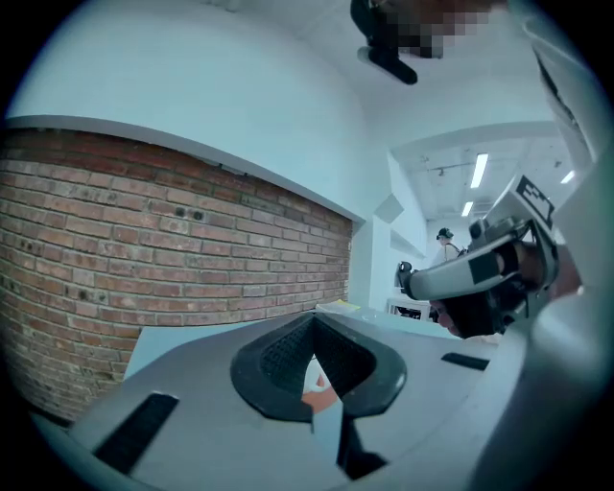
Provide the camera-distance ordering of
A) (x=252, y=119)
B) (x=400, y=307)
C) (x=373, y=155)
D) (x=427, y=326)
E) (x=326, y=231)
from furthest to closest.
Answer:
(x=400, y=307), (x=373, y=155), (x=326, y=231), (x=427, y=326), (x=252, y=119)

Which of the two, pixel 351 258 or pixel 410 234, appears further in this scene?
pixel 410 234

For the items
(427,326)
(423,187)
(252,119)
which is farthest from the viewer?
(423,187)

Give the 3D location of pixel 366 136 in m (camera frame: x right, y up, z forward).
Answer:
(0.583, 1.108, 1.231)

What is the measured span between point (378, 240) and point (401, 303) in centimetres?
65.7

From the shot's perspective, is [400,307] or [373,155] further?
[400,307]

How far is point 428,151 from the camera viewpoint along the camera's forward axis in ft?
3.22

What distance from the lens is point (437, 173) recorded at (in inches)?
86.69

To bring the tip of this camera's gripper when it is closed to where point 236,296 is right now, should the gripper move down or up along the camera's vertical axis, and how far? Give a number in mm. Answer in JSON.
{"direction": "down", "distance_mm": 173}

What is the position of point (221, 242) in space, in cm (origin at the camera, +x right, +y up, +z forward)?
(-36.0, 0.9, 53.4)

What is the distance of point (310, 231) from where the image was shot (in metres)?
0.87

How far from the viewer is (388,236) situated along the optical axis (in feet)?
4.13

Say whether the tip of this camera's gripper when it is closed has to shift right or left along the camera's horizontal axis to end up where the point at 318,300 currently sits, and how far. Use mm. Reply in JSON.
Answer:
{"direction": "right", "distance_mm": 43}

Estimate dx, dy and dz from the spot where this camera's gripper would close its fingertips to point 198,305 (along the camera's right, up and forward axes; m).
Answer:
(-0.443, -0.185, 0.347)

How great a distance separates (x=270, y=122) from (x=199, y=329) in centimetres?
92.0

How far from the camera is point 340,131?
900 millimetres

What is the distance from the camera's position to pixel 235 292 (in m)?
0.56

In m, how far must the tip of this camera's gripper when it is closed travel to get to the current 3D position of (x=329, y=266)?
0.89

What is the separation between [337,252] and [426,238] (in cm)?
482.8

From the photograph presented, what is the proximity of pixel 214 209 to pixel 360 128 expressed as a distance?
146.5cm

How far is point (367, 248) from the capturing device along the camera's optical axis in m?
1.07

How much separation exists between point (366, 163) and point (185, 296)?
1.50 metres

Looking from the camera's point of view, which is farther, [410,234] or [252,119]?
[410,234]

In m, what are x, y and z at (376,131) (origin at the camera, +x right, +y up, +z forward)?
(0.686, 1.165, 1.200)

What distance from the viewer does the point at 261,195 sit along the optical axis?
0.66 m

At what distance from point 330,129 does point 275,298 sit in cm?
110.2

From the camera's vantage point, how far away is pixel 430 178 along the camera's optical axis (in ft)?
8.05
